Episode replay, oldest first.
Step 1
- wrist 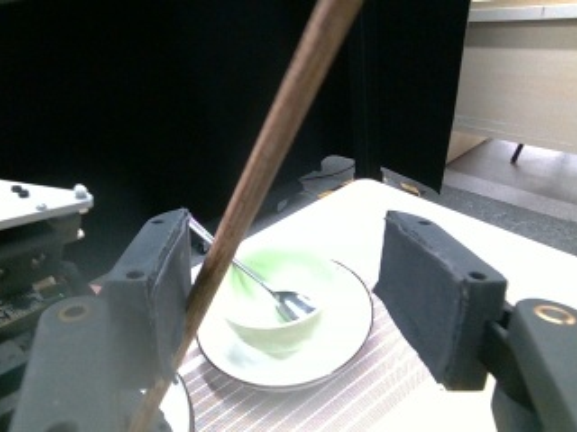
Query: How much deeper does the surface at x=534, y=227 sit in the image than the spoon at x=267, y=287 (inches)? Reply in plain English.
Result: Depth-wise, the surface at x=534, y=227 exceeds the spoon at x=267, y=287 by 43.3 inches.
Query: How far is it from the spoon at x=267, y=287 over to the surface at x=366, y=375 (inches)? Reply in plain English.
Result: The real-world distance between the spoon at x=267, y=287 and the surface at x=366, y=375 is approximately 5.1 inches.
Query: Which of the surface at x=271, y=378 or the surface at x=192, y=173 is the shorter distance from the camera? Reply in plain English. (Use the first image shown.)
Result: Between the surface at x=192, y=173 and the surface at x=271, y=378, the nearer to the camera turns out to be the surface at x=271, y=378.
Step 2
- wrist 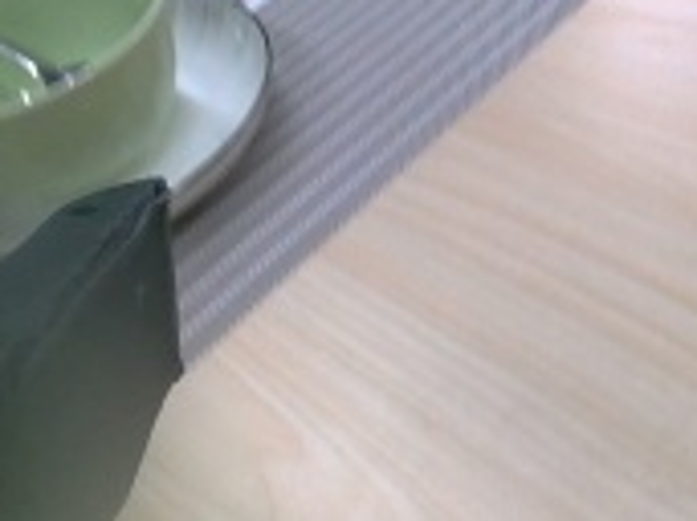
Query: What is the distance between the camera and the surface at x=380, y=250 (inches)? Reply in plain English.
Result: Relative to the camera, the surface at x=380, y=250 sits at a depth of 12.8 inches.
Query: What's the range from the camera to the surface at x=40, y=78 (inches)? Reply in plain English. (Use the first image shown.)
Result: The distance from the camera to the surface at x=40, y=78 comes out to 39.0 inches.
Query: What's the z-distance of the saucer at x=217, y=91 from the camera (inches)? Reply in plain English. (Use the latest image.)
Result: The distance from the camera to the saucer at x=217, y=91 is 15.7 inches.
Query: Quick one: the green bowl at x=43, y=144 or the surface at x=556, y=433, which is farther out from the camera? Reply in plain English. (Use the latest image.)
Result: Between the green bowl at x=43, y=144 and the surface at x=556, y=433, the one that lies farther from the camera is the green bowl at x=43, y=144.
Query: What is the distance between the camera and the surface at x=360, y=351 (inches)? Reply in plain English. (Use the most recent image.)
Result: Looking through the camera, the surface at x=360, y=351 is about 11.8 inches away.
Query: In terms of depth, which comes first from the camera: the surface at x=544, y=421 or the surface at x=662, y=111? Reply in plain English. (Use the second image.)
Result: The surface at x=544, y=421 and the surface at x=662, y=111 differ in depth, and the closer of them is the surface at x=544, y=421.
